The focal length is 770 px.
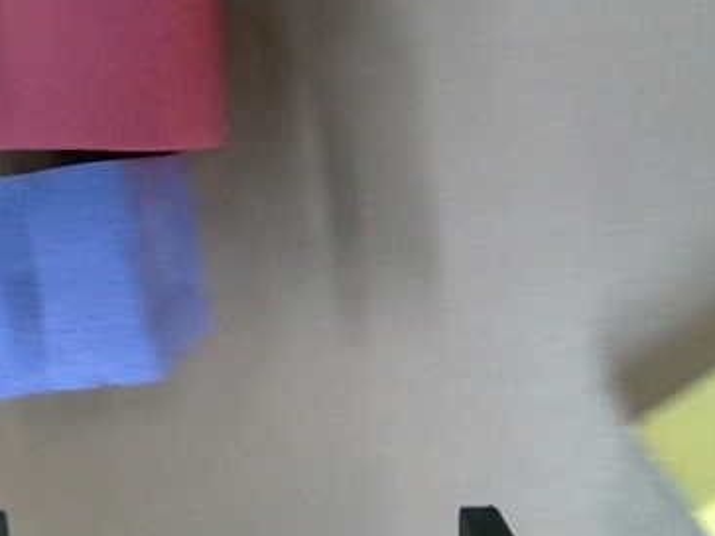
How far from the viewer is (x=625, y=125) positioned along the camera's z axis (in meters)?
0.236

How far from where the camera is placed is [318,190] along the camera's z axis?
244 millimetres

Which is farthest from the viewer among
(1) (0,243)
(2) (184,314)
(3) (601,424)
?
(3) (601,424)

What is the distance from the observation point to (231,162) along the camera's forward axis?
244 millimetres

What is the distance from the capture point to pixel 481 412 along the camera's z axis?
0.253 m

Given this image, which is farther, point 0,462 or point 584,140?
point 0,462

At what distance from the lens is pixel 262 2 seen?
235 millimetres

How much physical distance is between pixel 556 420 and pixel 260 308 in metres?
0.101

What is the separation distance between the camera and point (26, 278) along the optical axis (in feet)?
0.628

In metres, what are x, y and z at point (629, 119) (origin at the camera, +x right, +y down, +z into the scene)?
(0.081, -0.045, 0.235)

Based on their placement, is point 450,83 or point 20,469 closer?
point 450,83

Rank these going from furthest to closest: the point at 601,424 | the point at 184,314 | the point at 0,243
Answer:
the point at 601,424
the point at 184,314
the point at 0,243

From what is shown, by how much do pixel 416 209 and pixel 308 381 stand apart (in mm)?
67

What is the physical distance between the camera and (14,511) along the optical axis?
10.56 inches

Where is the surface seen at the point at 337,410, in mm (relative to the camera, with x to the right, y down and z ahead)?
(-7, 47, 256)

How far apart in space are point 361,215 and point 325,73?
0.151 ft

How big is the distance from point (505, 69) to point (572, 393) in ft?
0.340

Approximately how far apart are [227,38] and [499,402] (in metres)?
0.146

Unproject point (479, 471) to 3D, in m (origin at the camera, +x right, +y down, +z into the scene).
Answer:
(0.039, 0.067, 0.257)

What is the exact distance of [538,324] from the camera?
0.810ft

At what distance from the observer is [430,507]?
0.260 m

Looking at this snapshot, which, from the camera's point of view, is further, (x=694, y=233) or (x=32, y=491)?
(x=32, y=491)

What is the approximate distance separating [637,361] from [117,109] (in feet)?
0.569
